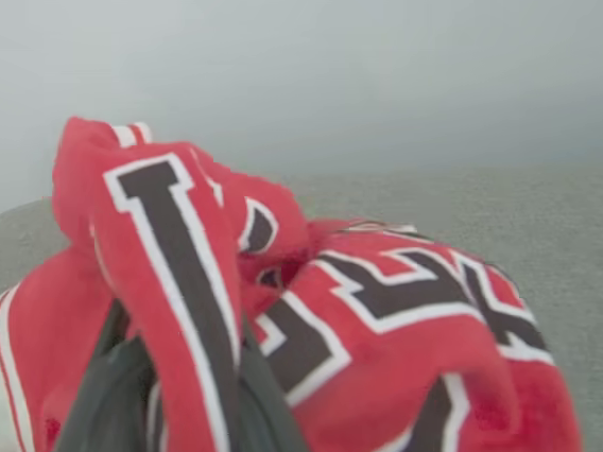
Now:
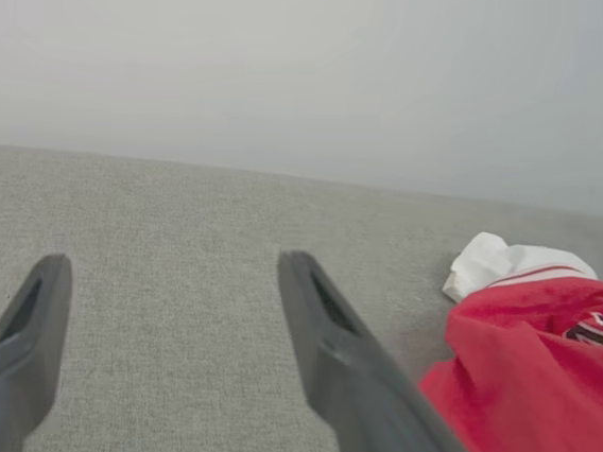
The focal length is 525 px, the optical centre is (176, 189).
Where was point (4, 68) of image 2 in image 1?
[160, 81]
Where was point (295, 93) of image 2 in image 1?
[565, 83]
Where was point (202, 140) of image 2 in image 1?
[415, 142]
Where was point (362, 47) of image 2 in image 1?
out of view
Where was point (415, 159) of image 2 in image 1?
out of view
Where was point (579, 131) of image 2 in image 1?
out of view
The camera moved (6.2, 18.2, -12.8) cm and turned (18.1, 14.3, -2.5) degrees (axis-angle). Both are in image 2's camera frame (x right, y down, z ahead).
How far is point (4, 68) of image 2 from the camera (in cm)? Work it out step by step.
In image 1: (160, 81)
Lens distortion: small
Corrected for the turn = (160, 81) rotated by (-18.1, -14.3, 2.5) degrees = (26, 245)
Shift in y = 245 - 68 = 177 px
Pixels from centre = 245 - 189 = 56 px
Depth = (focal length * move down - pixels from centre * move ahead) / shift = (525 * 18.2 - 56 * (-12.8)) / 177 = (9555 - (-716.8)) / 177 = 10271.8 / 177 = 58.0 cm
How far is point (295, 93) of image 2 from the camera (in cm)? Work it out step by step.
In image 1: (565, 83)
Lens distortion: too large to triangulate
Depth ~ 61.4 cm
